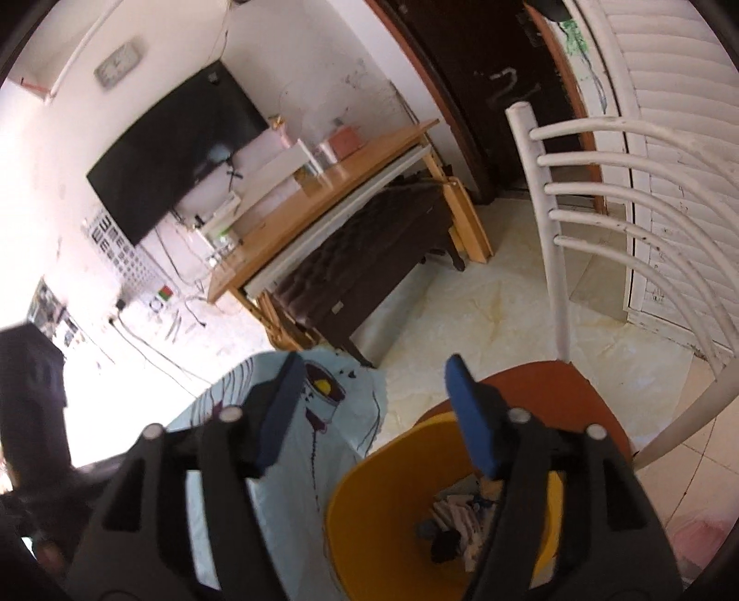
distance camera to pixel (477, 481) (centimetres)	35
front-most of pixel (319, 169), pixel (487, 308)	pixel (487, 308)
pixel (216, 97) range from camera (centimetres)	106
